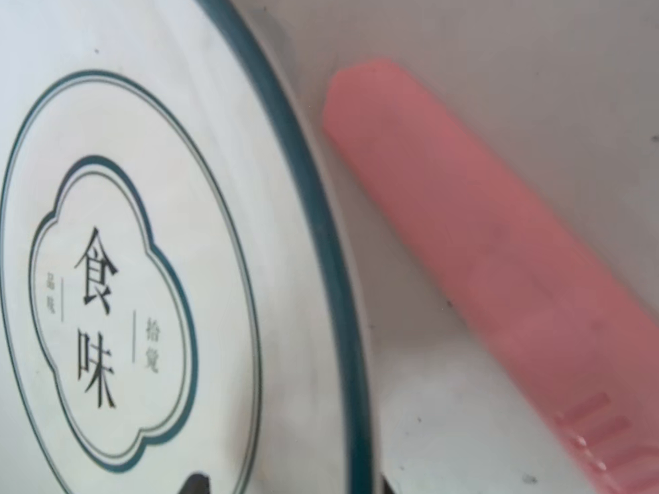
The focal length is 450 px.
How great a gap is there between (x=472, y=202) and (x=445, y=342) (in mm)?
36

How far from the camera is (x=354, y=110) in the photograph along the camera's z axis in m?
0.112

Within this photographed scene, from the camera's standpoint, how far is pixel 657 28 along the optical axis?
0.094 m

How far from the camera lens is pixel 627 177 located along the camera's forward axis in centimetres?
9.9

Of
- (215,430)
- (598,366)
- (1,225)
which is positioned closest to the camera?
(598,366)

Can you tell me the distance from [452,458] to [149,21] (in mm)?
125

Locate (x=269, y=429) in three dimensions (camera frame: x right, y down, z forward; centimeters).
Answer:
(-1.4, 3.9, 10.3)

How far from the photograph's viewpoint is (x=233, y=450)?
4.43 inches

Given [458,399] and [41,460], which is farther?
[41,460]

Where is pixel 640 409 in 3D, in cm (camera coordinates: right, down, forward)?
(5.9, 2.9, 9.3)

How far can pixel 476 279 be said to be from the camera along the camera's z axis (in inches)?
4.08

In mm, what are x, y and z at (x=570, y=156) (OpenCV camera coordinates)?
(51, -18, 102)

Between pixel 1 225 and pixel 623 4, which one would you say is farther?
pixel 1 225

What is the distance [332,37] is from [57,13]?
0.238ft

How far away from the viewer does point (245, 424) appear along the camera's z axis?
4.30 inches

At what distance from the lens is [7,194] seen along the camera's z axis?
0.145 m

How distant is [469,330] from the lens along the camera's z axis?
0.383 feet

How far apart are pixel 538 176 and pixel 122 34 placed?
0.101m

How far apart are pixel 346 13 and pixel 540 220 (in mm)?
68

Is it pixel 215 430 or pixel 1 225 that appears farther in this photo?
pixel 1 225

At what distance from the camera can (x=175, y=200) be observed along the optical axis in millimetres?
111

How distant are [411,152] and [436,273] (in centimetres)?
2.7

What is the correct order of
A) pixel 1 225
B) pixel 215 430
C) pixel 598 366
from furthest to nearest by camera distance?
1. pixel 1 225
2. pixel 215 430
3. pixel 598 366
